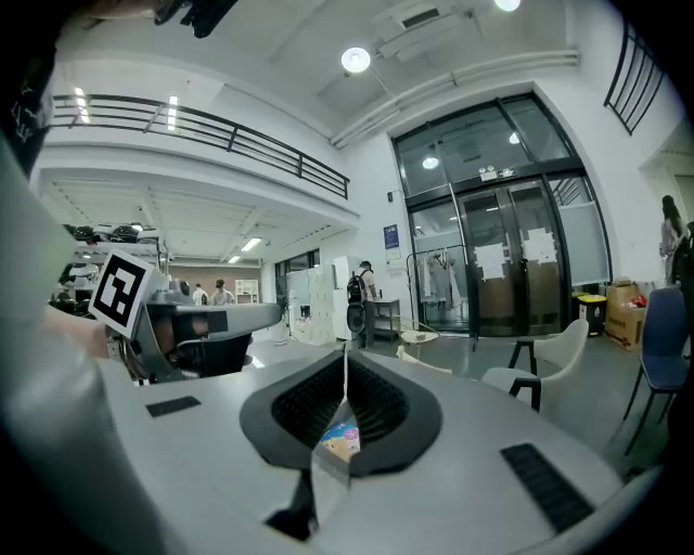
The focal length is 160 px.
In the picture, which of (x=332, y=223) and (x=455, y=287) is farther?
(x=332, y=223)

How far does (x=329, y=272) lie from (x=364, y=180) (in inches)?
90.98

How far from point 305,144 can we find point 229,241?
334.5 cm

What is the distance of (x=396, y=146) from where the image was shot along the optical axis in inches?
131.87

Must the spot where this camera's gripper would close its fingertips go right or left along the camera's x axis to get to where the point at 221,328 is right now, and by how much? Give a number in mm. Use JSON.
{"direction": "left", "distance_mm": 100}

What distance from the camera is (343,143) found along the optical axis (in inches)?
145.68

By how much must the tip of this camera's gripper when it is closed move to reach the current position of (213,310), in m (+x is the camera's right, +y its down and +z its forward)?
(-0.107, -0.021, 0.009)

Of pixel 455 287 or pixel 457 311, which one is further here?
pixel 457 311

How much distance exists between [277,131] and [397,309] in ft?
14.032

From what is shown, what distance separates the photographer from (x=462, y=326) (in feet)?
8.101

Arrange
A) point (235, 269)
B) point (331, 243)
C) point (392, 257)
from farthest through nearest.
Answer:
1. point (235, 269)
2. point (331, 243)
3. point (392, 257)

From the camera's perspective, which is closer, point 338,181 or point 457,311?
point 457,311

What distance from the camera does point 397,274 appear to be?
2.998 metres

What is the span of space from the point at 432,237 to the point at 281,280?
4.823 meters

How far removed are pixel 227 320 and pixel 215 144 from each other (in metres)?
3.138

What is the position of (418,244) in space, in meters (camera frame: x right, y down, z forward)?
(1.401, -0.562, 3.056)

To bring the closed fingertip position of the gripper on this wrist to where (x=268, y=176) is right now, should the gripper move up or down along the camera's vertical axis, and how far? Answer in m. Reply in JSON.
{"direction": "up", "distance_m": 1.444}

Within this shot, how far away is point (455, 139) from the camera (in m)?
2.441

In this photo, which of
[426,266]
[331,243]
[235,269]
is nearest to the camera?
[426,266]

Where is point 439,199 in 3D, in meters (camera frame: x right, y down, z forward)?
(1.762, -1.387, 2.725)

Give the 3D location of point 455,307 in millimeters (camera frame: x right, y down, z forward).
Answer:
(1537, 485, 2041)

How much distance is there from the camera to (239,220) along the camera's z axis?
10.344 ft

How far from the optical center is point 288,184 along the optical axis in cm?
228.9

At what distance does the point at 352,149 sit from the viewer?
379.5 cm

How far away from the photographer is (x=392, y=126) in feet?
9.974

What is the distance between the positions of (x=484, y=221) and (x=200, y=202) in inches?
194.98

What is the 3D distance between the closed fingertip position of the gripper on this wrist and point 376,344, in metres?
2.910
